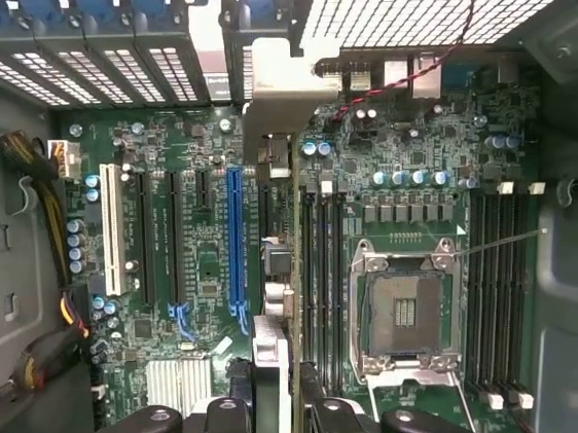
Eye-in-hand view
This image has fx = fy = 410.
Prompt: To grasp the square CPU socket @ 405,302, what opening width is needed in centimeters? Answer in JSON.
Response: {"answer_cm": 5.2}

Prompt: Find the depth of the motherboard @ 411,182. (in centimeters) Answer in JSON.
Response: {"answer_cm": 26.9}

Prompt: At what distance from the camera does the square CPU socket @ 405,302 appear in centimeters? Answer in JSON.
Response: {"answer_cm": 28.0}

